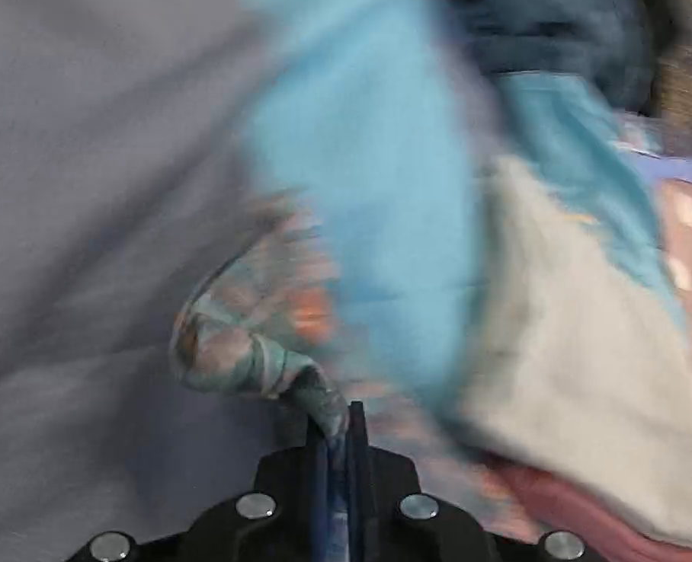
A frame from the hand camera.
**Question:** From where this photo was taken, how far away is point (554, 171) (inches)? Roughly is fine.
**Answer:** Relative to the camera, point (554, 171) sits at a depth of 19 inches.

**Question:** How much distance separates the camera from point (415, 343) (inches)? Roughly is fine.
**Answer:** Looking through the camera, point (415, 343) is about 8 inches away.

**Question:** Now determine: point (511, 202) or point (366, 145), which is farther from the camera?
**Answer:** Of point (511, 202) and point (366, 145), the more remote from the camera is point (511, 202).

